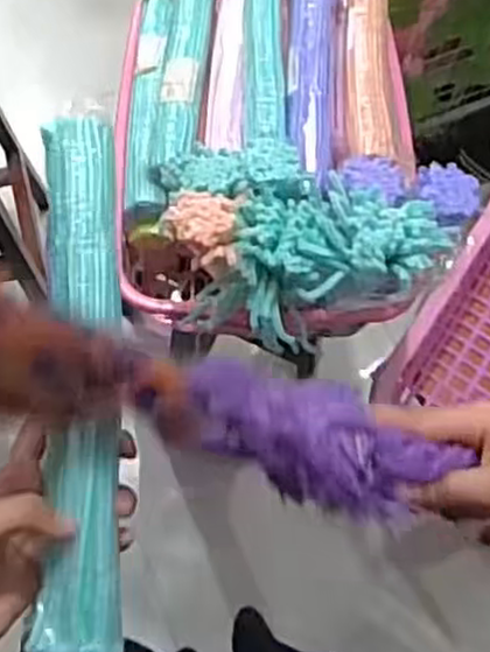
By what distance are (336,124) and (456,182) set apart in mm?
168

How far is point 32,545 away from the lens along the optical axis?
486 millimetres

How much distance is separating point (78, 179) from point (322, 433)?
199mm

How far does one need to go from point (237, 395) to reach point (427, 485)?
0.397ft

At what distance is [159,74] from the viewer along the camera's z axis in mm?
881

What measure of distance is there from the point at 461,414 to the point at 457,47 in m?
0.864

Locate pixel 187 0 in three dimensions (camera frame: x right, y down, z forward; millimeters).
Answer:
(-65, -383, 900)

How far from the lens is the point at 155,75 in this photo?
888 mm

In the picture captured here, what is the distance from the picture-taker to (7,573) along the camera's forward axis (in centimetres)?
47.9

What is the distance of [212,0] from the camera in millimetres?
915

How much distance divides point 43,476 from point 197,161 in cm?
32.5

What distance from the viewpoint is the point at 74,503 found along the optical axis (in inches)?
17.97

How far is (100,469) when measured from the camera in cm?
46.5

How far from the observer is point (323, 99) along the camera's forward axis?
0.815 metres

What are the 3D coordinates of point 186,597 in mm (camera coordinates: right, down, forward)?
(-104, 425, 1405)

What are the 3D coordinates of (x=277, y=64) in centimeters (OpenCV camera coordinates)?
(3.6, -27.7, 83.3)

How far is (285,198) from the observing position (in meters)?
0.688

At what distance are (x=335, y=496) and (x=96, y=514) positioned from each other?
0.130 meters
